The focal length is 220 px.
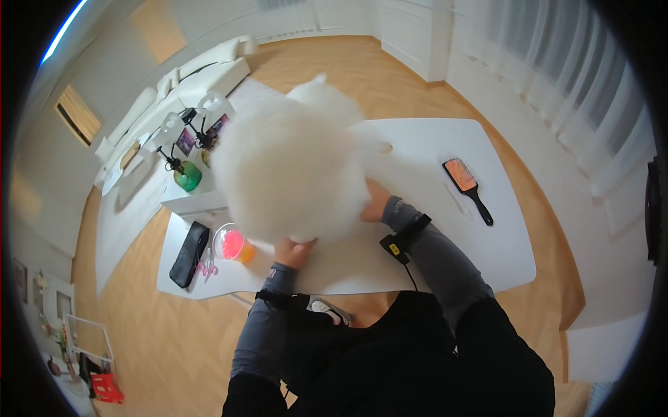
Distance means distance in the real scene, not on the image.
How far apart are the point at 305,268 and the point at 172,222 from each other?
59.7cm

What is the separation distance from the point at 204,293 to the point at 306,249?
36.4 cm

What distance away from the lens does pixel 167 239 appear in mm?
599

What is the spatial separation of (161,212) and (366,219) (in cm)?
210.2

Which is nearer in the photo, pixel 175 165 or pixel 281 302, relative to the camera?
pixel 281 302

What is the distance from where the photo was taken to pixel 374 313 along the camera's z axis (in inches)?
43.17

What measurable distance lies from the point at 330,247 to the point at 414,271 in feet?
0.599

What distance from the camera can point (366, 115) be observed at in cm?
209.9

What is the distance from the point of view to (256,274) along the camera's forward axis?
1.689 feet

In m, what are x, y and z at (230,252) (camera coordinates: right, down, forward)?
(-0.264, 0.102, 0.483)

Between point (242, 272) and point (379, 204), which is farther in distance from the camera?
point (242, 272)

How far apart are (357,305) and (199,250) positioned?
0.872 metres

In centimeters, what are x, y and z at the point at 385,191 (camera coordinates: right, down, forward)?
(10.4, -4.2, 44.6)

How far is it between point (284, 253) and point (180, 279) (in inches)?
15.16

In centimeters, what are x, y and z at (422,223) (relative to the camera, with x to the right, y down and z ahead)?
(16.8, 2.3, 39.5)

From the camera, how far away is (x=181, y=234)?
0.592 meters

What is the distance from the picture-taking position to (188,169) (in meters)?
0.495

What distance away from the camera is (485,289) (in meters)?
0.297

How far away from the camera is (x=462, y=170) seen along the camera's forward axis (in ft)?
1.683

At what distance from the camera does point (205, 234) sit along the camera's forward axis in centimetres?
56.6
